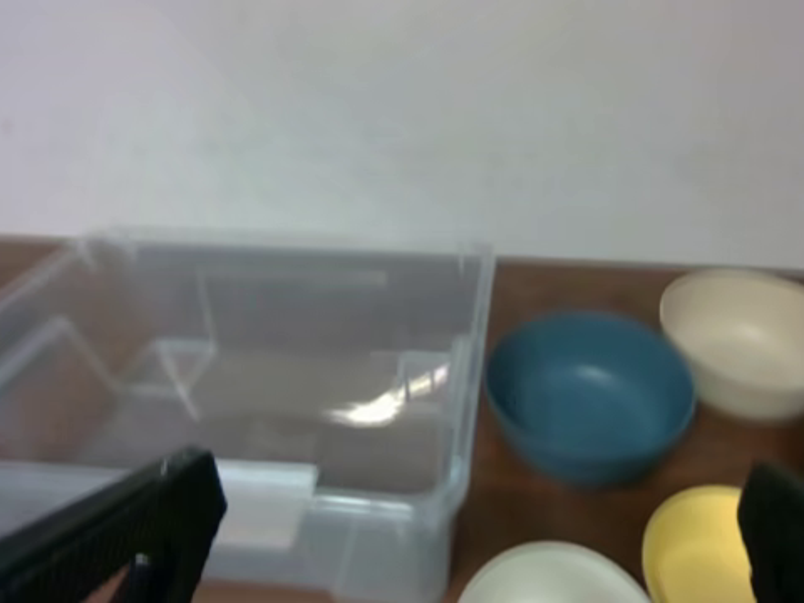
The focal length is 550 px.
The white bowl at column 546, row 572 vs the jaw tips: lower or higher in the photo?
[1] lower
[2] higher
[1] lower

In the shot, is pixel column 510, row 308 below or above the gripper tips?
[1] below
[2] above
[2] above

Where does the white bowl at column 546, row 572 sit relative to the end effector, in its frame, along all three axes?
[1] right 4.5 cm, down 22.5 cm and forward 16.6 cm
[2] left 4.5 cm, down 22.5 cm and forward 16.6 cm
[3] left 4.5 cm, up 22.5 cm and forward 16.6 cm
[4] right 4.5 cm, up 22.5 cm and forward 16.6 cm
[1] right 4.5 cm, down 22.5 cm and forward 16.6 cm

